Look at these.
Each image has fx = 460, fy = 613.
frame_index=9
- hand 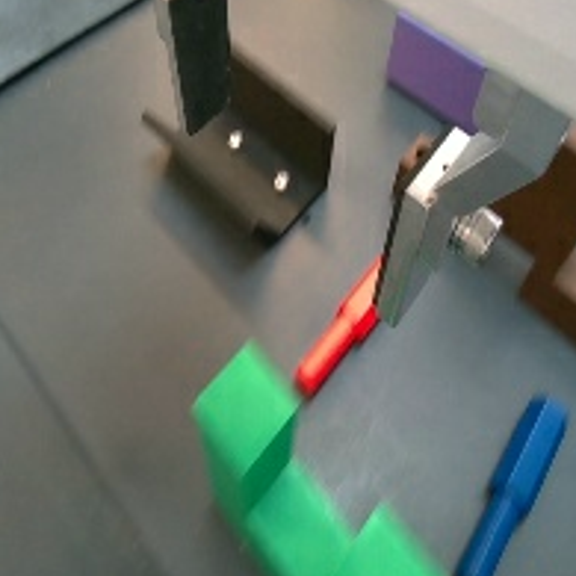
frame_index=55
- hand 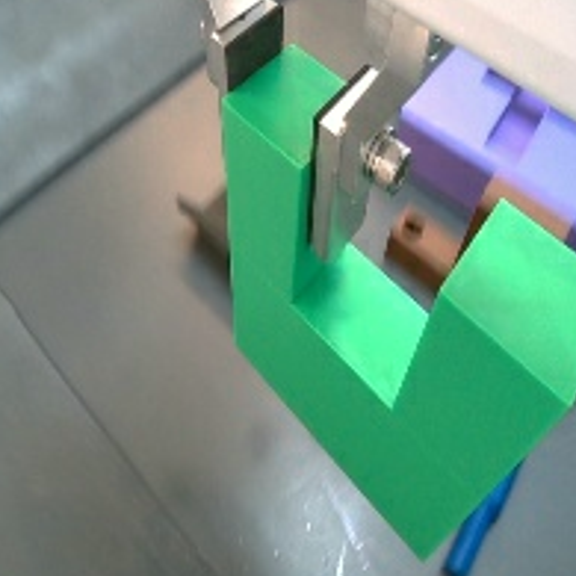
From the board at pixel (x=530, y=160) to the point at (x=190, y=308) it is 13.1 inches.
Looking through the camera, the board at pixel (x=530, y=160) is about 17.3 inches away.
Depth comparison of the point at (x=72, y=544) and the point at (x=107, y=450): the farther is the point at (x=107, y=450).
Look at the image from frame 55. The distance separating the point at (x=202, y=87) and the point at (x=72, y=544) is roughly 16.6 inches.
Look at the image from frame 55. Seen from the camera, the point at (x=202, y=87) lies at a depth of 22.0 inches.
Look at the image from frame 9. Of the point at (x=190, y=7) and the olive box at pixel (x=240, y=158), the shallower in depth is the point at (x=190, y=7).
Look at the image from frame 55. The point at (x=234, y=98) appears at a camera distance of 4.9 inches.
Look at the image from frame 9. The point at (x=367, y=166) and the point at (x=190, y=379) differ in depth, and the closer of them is the point at (x=190, y=379).
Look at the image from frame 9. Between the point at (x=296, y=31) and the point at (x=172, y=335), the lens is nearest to the point at (x=172, y=335).
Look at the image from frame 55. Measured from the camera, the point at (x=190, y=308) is 16.2 inches away.
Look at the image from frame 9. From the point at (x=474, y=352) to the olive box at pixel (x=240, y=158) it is 8.1 inches.
